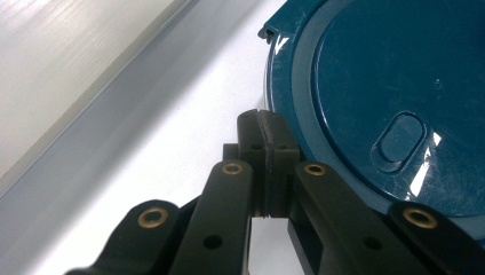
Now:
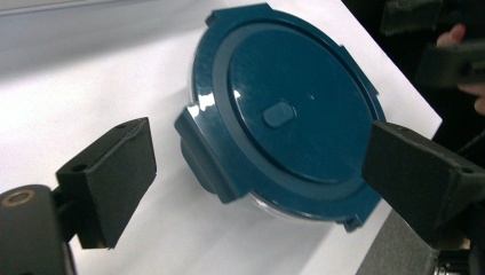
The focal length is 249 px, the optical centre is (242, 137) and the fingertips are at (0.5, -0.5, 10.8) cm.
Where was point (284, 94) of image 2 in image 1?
[401, 99]
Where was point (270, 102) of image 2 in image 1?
[385, 124]
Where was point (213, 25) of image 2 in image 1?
[276, 40]
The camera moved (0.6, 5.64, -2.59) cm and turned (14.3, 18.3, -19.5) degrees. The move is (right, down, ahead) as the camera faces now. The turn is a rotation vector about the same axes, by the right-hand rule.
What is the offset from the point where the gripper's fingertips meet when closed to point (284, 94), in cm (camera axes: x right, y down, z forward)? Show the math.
Same point in image 1: (401, 99)
Lens distortion: small
Corrected for the turn = (401, 99) rotated by (-14.3, -18.3, 19.5) degrees = (301, 198)
Shift in y = 198 - 94 = 104 px
Pixels from centre = 198 - 137 = 61 px
Depth = (focal length * move down - pixels from centre * move ahead) / shift = (249 * 5.64 - 61 * (-2.59)) / 104 = (1404.36 - (-157.99)) / 104 = 1562.35 / 104 = 15.0 cm
Right of the camera = (x - centre x) * depth / focal length = (284 - 242) * 15.0 / 249 = 2.5 cm
Down from the camera = (y - centre y) * depth / focal length = (94 - 137) * 15.0 / 249 = -2.6 cm
From the fingertips = (right, down, depth) - fingertips = (2.5, -2.6, 15.0) - (0.5, -0.5, 10.8) = (2.0, -2.1, 4.2) cm
Would closing now pinch that exact spot? no
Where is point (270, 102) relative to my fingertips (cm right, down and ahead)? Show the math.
Same point in image 1: (385, 124)
Lens distortion: small
Corrected for the turn = (385, 124) rotated by (-14.3, -18.3, 19.5) degrees = (284, 216)
Shift in y = 216 - 102 = 114 px
Pixels from centre = 216 - 137 = 79 px
Depth = (focal length * move down - pixels from centre * move ahead) / shift = (249 * 5.64 - 79 * (-2.59)) / 114 = (1404.36 - (-204.61)) / 114 = 1608.97 / 114 = 14.1 cm
Right of the camera = (x - centre x) * depth / focal length = (270 - 242) * 14.1 / 249 = 1.6 cm
Down from the camera = (y - centre y) * depth / focal length = (102 - 137) * 14.1 / 249 = -2.0 cm
From the fingertips = (right, down, depth) - fingertips = (1.6, -2.0, 14.1) - (0.5, -0.5, 10.8) = (1.1, -1.5, 3.3) cm
Would closing now pinch that exact spot? no
